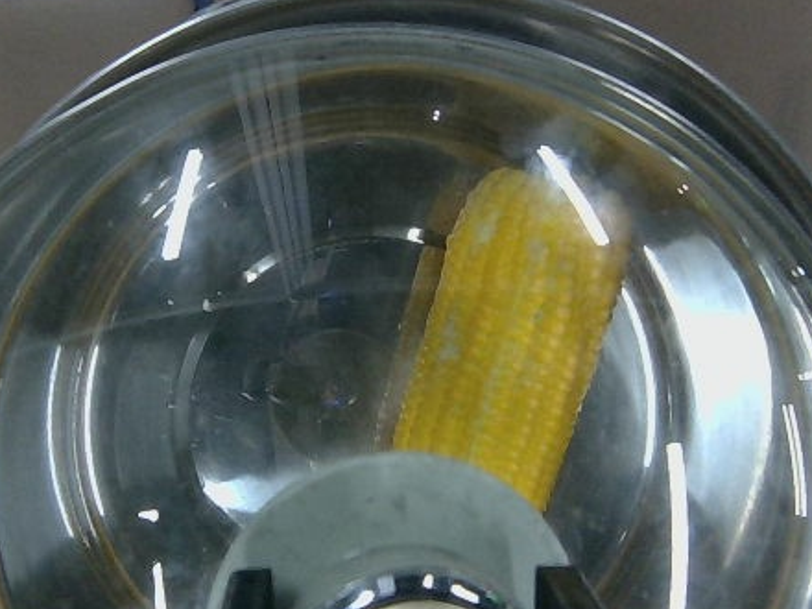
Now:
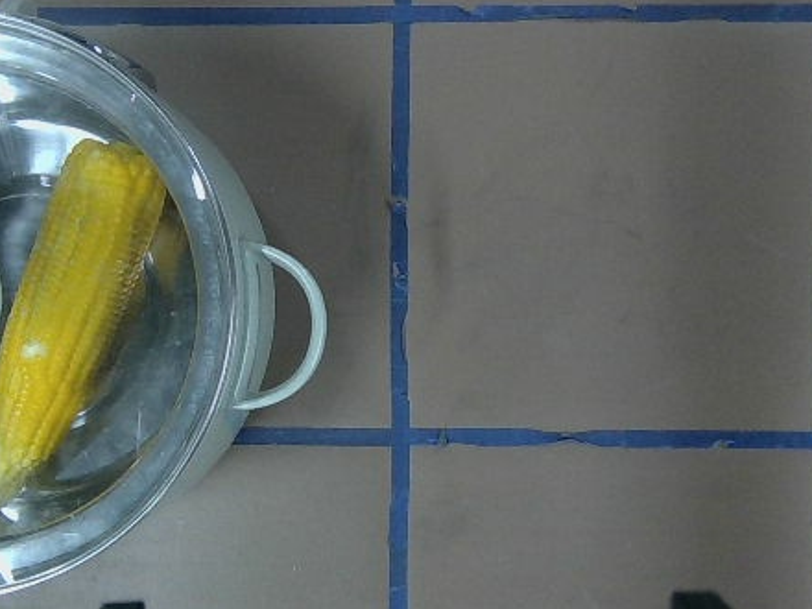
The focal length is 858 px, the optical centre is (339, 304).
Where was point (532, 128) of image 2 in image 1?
out of view
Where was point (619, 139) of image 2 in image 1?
out of view
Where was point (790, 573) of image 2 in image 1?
out of view
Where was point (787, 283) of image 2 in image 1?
out of view
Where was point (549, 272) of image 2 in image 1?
out of view
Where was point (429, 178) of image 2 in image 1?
out of view
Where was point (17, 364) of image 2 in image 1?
hidden
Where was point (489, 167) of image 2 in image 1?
out of view
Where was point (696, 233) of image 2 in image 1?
out of view
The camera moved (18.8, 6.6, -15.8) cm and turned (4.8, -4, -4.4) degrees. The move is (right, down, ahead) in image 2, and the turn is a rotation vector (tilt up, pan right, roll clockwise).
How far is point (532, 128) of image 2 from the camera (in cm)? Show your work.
In image 1: out of view, so can't triangulate
Depth by eye ≈ 47.9 cm
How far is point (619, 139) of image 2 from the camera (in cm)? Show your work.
In image 1: out of view, so can't triangulate
Depth by eye ≈ 47.7 cm
